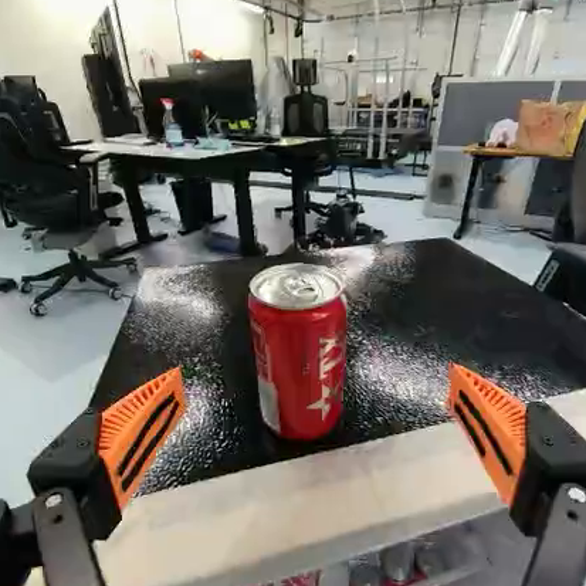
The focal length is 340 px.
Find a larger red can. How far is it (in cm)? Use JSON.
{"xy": [298, 312], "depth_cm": 17.8}
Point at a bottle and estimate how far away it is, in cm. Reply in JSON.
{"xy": [172, 131], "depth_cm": 186.4}
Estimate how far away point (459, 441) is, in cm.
21.8
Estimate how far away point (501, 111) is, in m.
2.693
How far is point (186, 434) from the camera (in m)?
0.225
